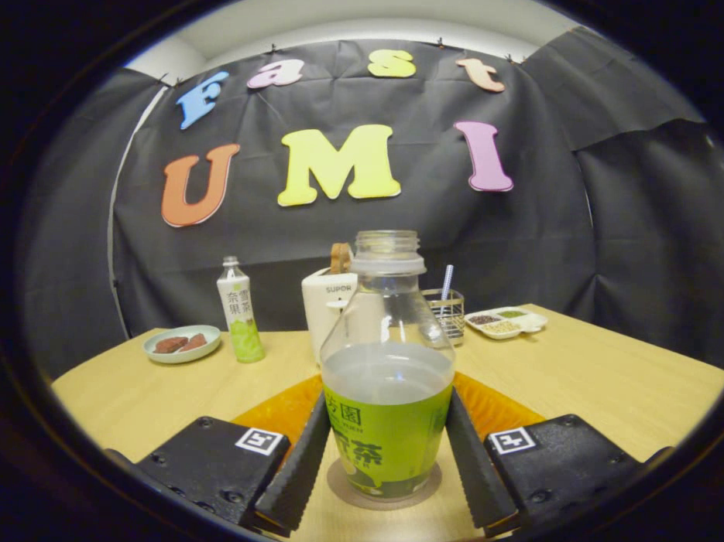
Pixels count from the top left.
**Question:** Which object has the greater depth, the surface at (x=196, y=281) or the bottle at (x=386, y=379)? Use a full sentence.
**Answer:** Depth comparison of the surface at (x=196, y=281) and the bottle at (x=386, y=379): the farther is the surface at (x=196, y=281).

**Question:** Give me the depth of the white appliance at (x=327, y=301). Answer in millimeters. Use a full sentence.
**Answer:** The white appliance at (x=327, y=301) appears at a camera distance of 351 mm.

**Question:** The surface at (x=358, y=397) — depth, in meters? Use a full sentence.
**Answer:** The z-distance from the camera to the surface at (x=358, y=397) is 0.090 m.

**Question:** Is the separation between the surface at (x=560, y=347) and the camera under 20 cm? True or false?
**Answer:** False.

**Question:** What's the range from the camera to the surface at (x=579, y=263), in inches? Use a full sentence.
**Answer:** The range from the camera to the surface at (x=579, y=263) is 24.5 in.

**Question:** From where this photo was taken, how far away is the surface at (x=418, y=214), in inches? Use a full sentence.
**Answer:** Relative to the camera, the surface at (x=418, y=214) sits at a depth of 25.3 in.

